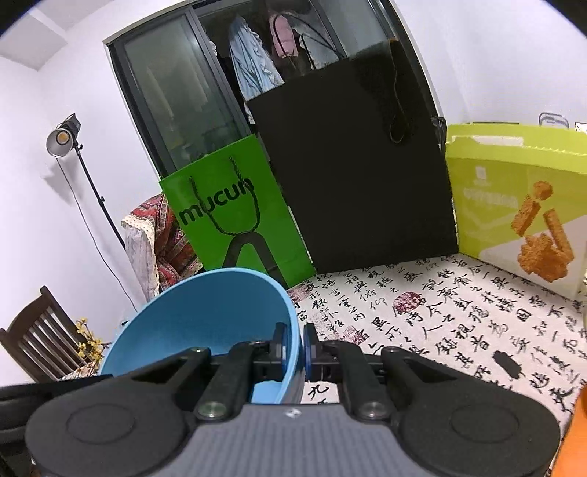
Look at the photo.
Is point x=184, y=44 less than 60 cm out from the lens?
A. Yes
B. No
B
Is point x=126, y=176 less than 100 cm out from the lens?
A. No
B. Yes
A
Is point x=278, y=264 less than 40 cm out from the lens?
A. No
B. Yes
A
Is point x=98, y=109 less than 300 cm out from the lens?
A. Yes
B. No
A
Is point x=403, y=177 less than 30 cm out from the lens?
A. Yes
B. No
B
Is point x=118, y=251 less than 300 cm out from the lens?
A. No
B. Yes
B
